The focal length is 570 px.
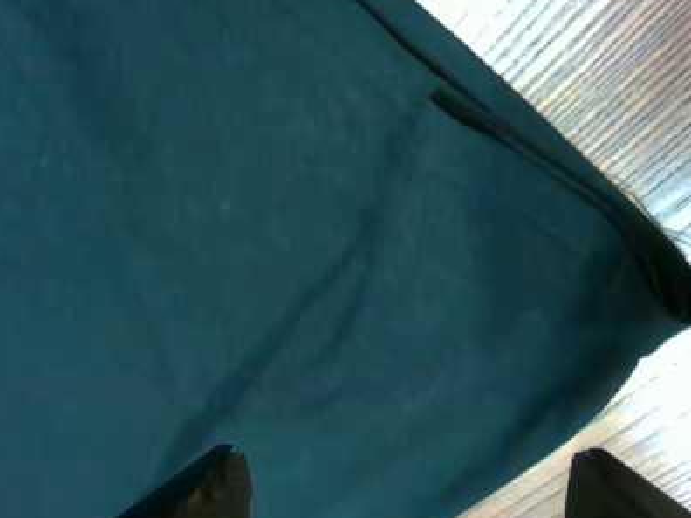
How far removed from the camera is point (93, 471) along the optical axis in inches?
13.72

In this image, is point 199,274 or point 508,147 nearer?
point 508,147

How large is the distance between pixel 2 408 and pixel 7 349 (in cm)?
4.8

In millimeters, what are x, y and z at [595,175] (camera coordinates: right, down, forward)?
(89, -30, 192)

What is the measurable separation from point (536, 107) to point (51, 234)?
0.226 metres

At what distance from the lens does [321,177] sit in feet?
0.741

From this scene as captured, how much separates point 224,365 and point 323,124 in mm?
132

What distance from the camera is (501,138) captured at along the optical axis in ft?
0.649

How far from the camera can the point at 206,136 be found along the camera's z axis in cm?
23.5

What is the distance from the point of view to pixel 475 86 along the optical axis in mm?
194

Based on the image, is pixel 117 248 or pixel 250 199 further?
pixel 117 248

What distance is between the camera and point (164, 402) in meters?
0.305

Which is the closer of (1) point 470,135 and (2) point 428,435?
(1) point 470,135

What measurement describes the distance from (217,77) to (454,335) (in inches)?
5.48

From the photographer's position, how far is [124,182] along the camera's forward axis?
0.840ft

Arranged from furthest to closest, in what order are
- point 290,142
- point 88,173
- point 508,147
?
point 88,173
point 290,142
point 508,147

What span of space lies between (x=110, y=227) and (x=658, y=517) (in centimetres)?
25.5

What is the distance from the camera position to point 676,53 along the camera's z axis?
0.170 m

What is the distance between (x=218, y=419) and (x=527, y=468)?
0.157m

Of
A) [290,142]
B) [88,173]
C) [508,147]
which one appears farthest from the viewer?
[88,173]

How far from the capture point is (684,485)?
230 mm

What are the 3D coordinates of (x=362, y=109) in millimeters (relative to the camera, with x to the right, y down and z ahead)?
(7, -55, 210)

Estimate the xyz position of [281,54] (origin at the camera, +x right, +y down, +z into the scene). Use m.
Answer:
(-0.023, -0.074, 0.211)
